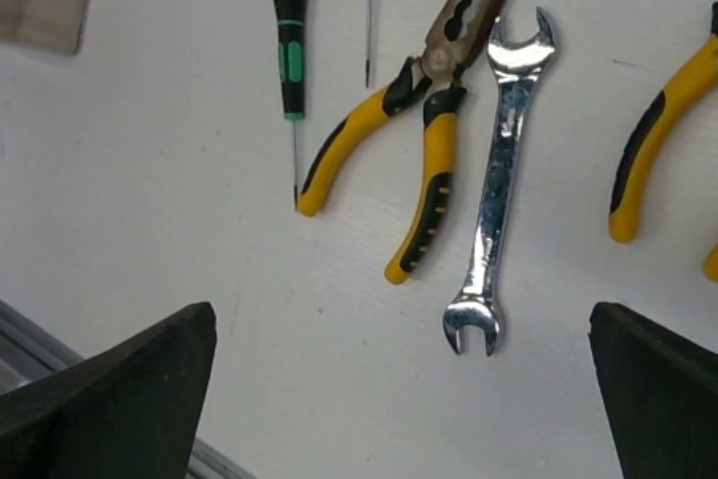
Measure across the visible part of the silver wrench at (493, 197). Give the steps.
Physical span ≈ 13.0 cm
Endpoints: (470, 327), (522, 42)
Span in pixels = sqrt((522 - 470)^2 + (327 - 42)^2) = 290 px
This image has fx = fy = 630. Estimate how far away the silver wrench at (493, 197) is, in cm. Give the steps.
Distance from the camera = focal length * physical span / span in pixels = 630 * 13.0 / 290 = 28.2 cm
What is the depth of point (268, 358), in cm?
35.6
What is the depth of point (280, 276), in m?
0.348
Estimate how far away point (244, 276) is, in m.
0.362
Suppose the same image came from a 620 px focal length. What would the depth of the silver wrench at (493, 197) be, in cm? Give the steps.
Distance from the camera = focal length * physical span / span in pixels = 620 * 13.0 / 290 = 27.8 cm
